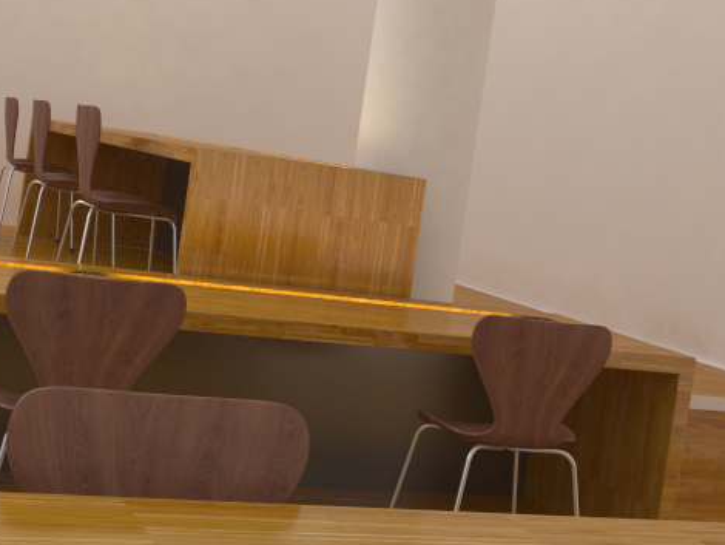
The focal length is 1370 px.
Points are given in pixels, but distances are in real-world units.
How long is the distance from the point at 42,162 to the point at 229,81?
2.58 m

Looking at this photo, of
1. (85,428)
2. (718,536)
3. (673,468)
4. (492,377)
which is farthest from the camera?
(673,468)

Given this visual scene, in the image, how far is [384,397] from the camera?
4.32m

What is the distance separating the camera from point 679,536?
180 centimetres

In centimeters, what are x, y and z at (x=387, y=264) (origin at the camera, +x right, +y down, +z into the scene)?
(8, -3, 432)

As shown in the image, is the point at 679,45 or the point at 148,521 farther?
the point at 679,45

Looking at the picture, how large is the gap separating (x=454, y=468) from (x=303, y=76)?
13.1 feet

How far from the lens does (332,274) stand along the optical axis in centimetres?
426

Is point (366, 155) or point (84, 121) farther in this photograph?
point (366, 155)

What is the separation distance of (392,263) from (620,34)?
2795 millimetres

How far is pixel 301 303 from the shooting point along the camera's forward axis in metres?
3.77

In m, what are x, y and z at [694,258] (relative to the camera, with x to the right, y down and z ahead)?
(1.43, -0.06, 5.94)

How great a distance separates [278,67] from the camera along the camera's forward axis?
7.91 m

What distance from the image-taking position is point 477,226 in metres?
7.79

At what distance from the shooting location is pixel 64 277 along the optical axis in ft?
9.39

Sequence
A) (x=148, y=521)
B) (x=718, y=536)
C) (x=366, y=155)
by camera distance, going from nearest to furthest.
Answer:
(x=148, y=521), (x=718, y=536), (x=366, y=155)

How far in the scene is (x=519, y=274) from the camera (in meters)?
7.31

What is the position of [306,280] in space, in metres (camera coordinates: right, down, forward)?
(-0.17, 0.02, 4.23)

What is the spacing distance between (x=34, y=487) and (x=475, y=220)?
20.5ft

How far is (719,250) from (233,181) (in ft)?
8.33

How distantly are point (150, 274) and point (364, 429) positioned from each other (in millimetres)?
866

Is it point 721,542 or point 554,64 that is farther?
point 554,64

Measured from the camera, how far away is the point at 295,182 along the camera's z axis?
417 centimetres
